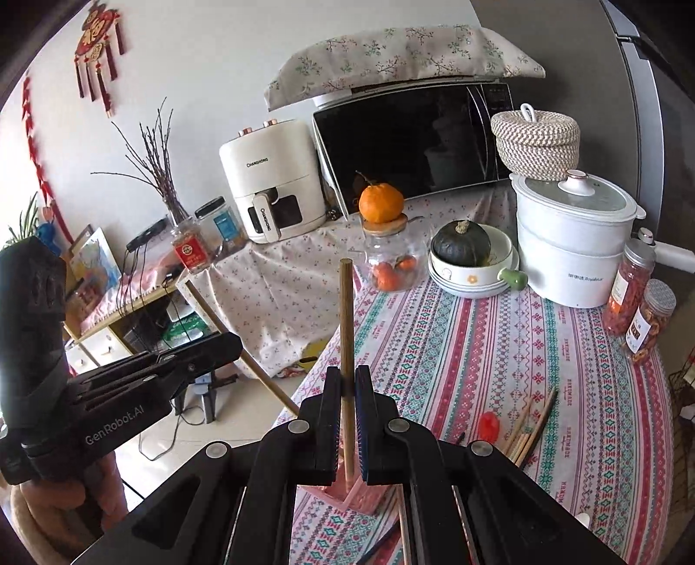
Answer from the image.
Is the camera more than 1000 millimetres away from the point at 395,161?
no
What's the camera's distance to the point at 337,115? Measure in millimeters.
418 millimetres
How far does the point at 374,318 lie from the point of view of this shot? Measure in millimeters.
464 millimetres
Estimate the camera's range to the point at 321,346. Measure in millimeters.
739 millimetres
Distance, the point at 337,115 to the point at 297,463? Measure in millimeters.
538 millimetres
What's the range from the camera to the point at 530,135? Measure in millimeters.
262 millimetres
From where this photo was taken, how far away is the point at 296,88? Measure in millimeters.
345 millimetres
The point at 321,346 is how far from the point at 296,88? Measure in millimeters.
630 millimetres
